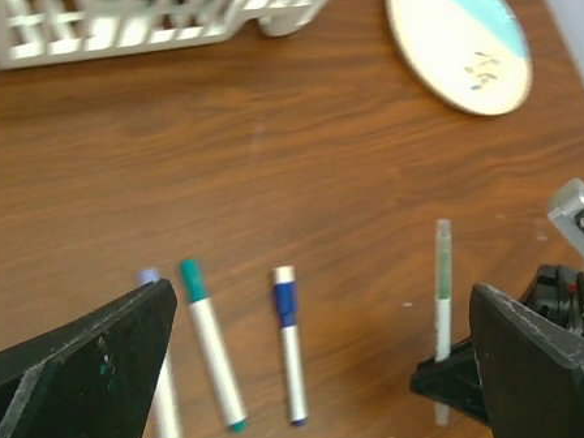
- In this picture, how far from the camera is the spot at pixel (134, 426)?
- ~12.6cm
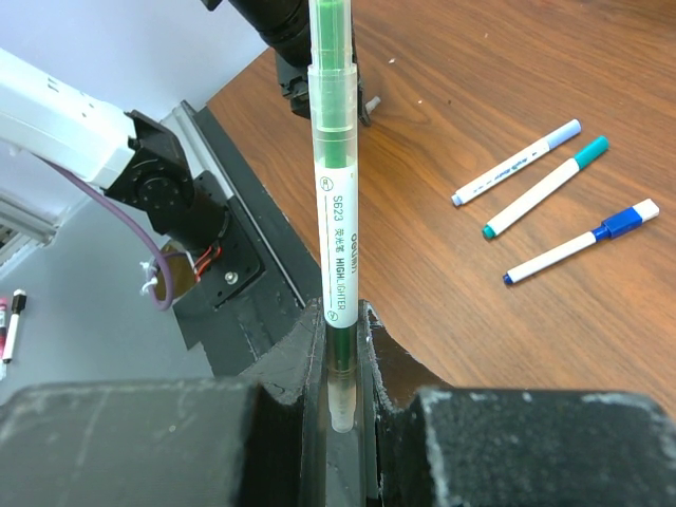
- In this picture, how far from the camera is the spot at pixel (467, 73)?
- ~43.9cm
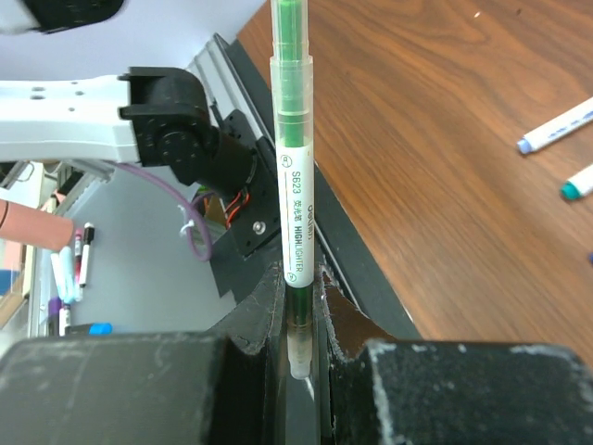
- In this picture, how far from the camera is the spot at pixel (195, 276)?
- ~42.4cm
